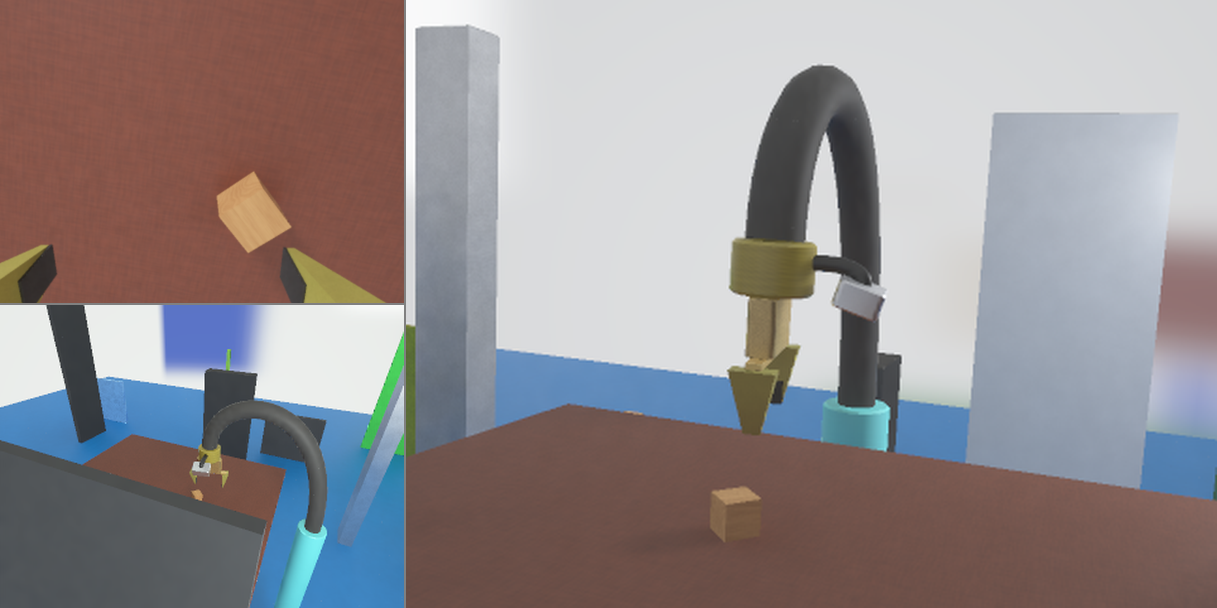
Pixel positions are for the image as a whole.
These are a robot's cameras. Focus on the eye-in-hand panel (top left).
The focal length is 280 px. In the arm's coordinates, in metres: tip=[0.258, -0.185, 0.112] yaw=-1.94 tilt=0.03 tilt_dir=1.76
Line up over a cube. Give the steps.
Cube: pixel (251, 213)
Spot straight below the gripper: (182, 184)
Error right in the image ≈ 0.044 m
Error up in the image ≈ -0.005 m
Image right, in the arm's axes = (cos(yaw), sin(yaw)) = (cos(-1.94), sin(-1.94)) = (-0.361, -0.933)
Image up, in the arm's axes = (-sin(yaw), cos(yaw)) = (0.933, -0.361)
Move = error right * image right + error up * image up = 0.044 * (-0.361, -0.933) + (-0.005) * (0.933, -0.361) = (-0.021, -0.039) m
Goal = tip + move = (0.258, -0.185) + (-0.021, -0.039) = (0.237, -0.224) m
Distance to move = sqrt((-0.021)^2 + (-0.039)^2) = 0.044 m
Already lined up (within 0.02 m)? 0.044 >= 0.02, so no
